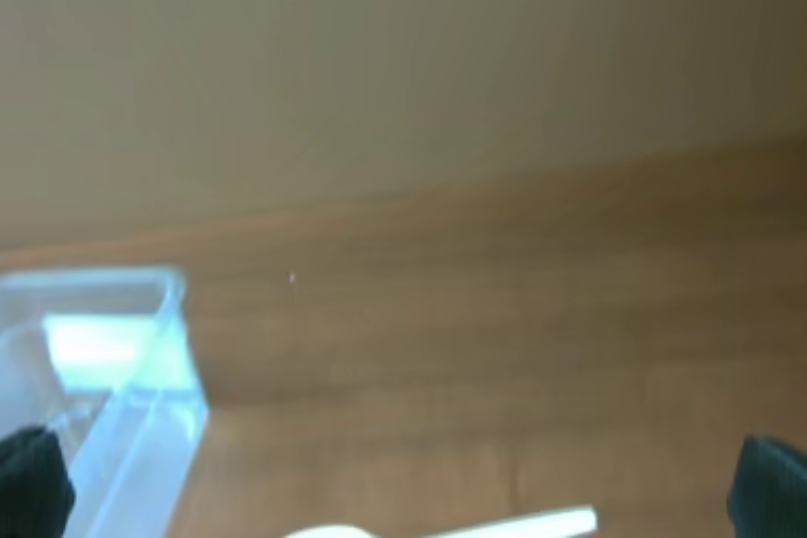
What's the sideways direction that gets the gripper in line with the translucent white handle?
right
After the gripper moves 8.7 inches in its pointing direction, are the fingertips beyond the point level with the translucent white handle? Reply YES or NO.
YES
